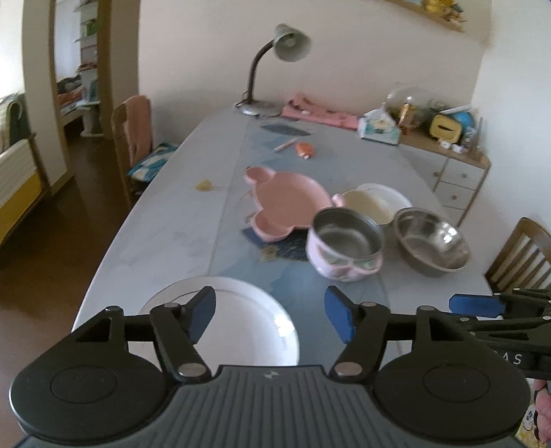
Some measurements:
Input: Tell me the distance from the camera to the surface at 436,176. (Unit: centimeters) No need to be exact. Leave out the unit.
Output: 112
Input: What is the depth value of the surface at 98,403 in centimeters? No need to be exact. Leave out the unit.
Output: 4
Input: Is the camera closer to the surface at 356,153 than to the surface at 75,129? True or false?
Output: True.
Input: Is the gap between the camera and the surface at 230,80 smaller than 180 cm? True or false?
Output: True.
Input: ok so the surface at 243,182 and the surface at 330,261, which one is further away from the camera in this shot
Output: surface at 243,182
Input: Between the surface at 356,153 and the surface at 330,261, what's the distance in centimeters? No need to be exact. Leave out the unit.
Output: 62
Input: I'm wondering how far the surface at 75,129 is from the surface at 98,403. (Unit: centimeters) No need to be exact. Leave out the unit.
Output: 397
